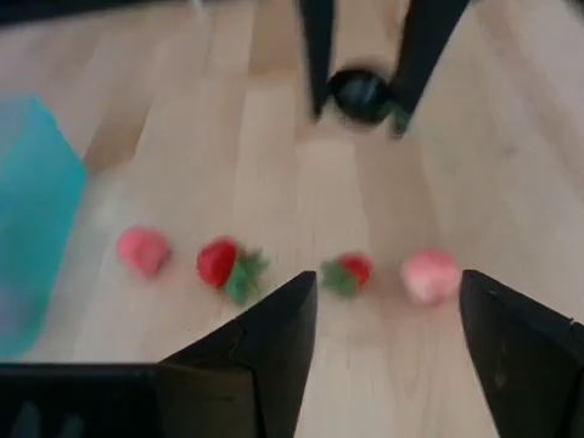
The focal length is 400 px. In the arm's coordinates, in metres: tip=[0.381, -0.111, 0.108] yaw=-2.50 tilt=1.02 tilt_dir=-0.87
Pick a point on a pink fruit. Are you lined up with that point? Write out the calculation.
Pink fruit: pixel (431, 273)
Where the gripper would land, going straight down: (391, 399)
Offset right in the image ~ 0.024 m
Offset up in the image ~ 0.056 m
Image right, in the arm's axes = (cos(yaw), sin(yaw)) = (cos(-2.50), sin(-2.50)) = (-0.801, -0.598)
Image up, in the arm's axes = (-sin(yaw), cos(yaw)) = (0.598, -0.801)
Move = offset right * image right + offset up * image up = 0.024 * (-0.801, -0.598) + 0.056 * (0.598, -0.801) = (0.014, -0.059) m
New position = tip + move = (0.381, -0.111) + (0.014, -0.059) = (0.395, -0.170) m
Distance to move = sqrt(0.014**2 + (-0.059)**2) = 0.061 m
Lined up (within 0.02 m)? 0.061 >= 0.02, so no
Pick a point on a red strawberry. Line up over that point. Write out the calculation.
Red strawberry: pixel (347, 271)
Where the gripper would land, going straight down: (391, 399)
Offset right in the image ~ -0.021 m
Offset up in the image ~ 0.063 m
Image right, in the arm's axes = (cos(yaw), sin(yaw)) = (cos(-2.50), sin(-2.50)) = (-0.801, -0.598)
Image up, in the arm's axes = (-sin(yaw), cos(yaw)) = (0.598, -0.801)
Move = offset right * image right + offset up * image up = -0.021 * (-0.801, -0.598) + 0.063 * (0.598, -0.801) = (0.054, -0.038) m
New position = tip + move = (0.381, -0.111) + (0.054, -0.038) = (0.435, -0.149) m
Distance to move = sqrt(0.054**2 + (-0.038)**2) = 0.066 m
Lined up to begin with (within 0.02 m)? 0.066 >= 0.02, so no
